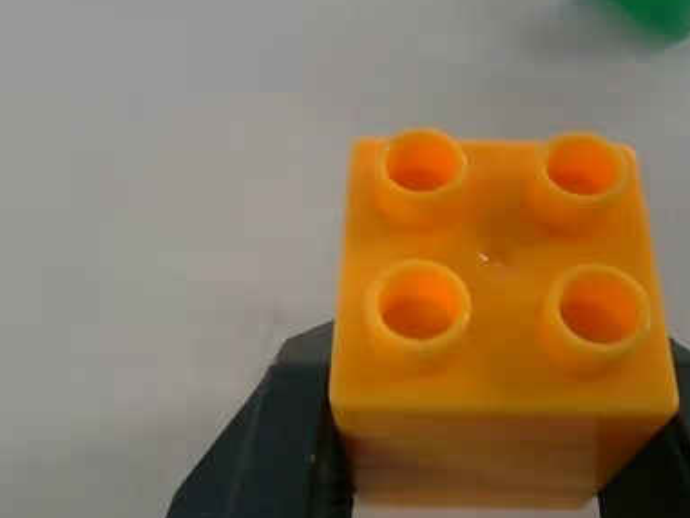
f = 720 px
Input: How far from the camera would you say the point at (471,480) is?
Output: 80 mm.
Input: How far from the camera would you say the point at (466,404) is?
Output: 67 mm.
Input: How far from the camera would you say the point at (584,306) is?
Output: 70 mm.
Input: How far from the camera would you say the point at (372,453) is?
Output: 76 mm.
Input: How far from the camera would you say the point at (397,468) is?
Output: 79 mm.
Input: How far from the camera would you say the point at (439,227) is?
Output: 78 mm.
